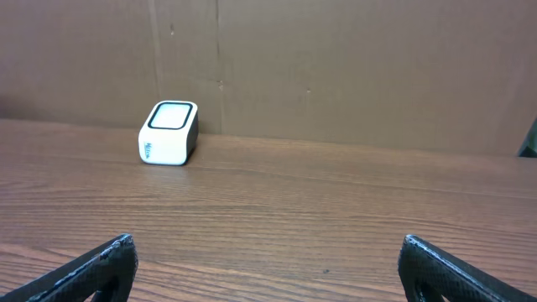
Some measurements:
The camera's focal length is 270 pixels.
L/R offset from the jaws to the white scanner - left by 178 mm
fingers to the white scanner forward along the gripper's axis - 386 mm
